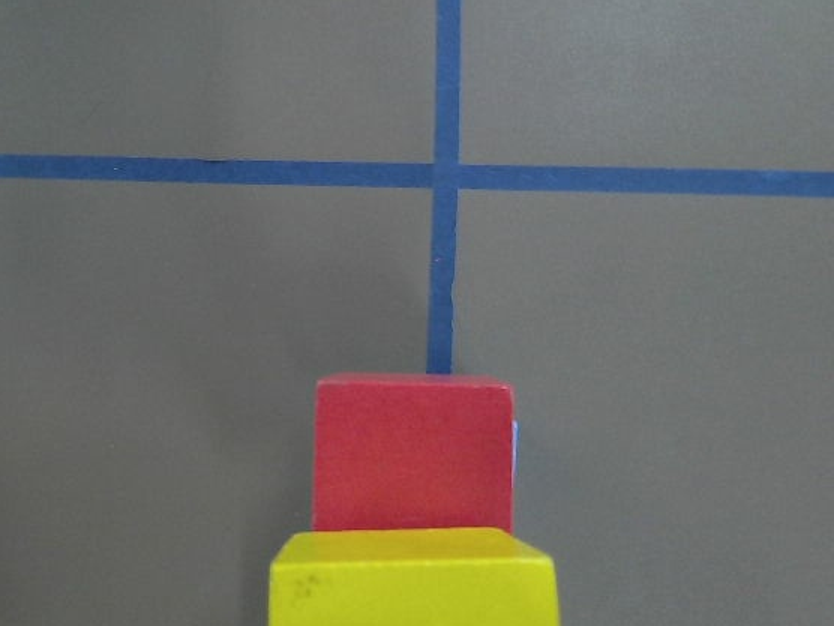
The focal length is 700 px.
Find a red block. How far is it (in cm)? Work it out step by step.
Pixel: (410, 451)
Edge pixels: (316, 452), (514, 453)
Span in the image = √((514 - 316)² + (453 - 452)²) = 198 px
True span ≈ 5.0 cm
Distance from the camera = focal length × true span / span in the image = 700 × 5.0 / 198 = 17.7 cm
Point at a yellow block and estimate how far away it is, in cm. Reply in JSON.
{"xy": [413, 595], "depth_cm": 13.4}
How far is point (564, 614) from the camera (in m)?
0.265
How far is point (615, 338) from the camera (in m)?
0.270
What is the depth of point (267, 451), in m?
0.279
